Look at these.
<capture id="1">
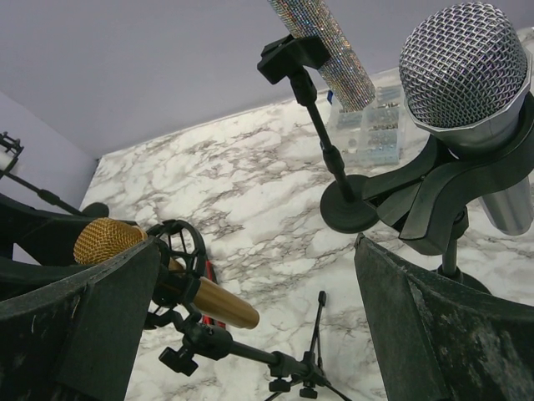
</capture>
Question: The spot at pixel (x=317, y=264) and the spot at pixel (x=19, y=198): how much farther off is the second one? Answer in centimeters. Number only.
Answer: 29

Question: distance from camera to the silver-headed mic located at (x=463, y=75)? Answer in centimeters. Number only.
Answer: 12

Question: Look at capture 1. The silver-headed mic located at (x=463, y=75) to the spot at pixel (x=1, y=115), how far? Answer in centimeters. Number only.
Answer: 104

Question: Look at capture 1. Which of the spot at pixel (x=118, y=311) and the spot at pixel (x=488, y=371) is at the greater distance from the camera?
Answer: spot at pixel (x=118, y=311)

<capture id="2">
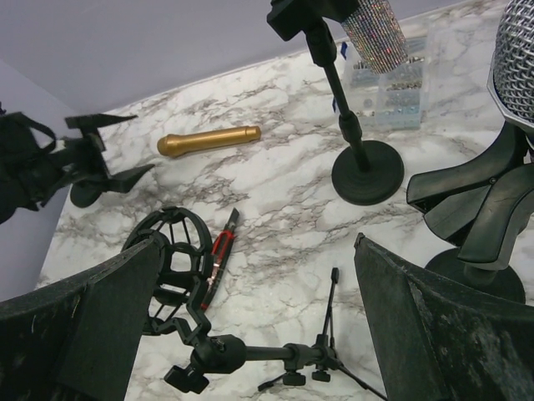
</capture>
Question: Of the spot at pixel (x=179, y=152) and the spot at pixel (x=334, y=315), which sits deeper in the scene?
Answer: spot at pixel (x=179, y=152)

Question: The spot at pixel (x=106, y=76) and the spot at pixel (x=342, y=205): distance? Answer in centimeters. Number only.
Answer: 69

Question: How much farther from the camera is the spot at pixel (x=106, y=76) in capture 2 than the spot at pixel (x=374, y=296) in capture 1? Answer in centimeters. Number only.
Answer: 70

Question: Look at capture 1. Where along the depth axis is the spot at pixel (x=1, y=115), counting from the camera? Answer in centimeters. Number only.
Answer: 82

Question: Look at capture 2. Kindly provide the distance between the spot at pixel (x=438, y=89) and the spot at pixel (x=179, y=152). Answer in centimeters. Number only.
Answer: 50

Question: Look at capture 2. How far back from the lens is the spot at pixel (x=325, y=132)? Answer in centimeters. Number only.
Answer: 58

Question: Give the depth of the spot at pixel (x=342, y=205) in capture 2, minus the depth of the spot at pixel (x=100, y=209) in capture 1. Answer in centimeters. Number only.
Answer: -33

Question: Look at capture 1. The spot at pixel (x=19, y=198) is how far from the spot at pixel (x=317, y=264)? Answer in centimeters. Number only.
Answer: 77

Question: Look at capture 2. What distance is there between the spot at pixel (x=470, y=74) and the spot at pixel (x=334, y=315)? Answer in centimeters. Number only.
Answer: 43

